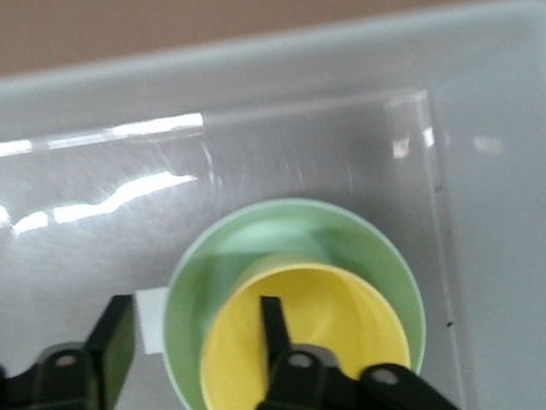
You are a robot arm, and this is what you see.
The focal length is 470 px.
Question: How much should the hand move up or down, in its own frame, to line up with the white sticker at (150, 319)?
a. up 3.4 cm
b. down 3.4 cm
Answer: b. down 3.4 cm

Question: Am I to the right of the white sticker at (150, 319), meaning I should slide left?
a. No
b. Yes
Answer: b. Yes

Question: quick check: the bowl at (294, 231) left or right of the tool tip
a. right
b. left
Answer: a. right

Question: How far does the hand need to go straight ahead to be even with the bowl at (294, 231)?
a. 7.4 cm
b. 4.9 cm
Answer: a. 7.4 cm

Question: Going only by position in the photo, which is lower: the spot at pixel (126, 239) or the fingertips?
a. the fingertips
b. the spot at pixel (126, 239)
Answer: a. the fingertips

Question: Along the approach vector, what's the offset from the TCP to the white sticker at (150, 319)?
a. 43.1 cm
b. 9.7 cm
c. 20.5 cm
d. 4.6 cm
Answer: b. 9.7 cm

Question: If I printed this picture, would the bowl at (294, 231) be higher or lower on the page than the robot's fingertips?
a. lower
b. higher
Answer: b. higher

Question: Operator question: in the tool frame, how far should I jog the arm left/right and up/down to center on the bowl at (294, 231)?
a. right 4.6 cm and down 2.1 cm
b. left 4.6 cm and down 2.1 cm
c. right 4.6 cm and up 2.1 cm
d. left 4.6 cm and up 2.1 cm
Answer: c. right 4.6 cm and up 2.1 cm

